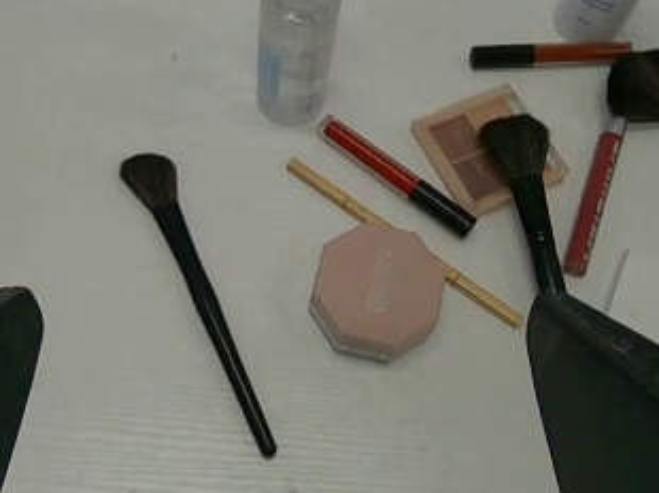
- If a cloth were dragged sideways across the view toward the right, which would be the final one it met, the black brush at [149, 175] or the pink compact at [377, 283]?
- the pink compact
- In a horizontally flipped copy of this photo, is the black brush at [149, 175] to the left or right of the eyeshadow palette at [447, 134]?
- right
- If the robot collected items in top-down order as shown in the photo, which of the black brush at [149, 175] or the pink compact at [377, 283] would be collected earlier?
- the black brush
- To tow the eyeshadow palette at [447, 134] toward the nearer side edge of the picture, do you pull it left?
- no
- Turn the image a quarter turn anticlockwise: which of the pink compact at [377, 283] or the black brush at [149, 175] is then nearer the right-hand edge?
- the pink compact
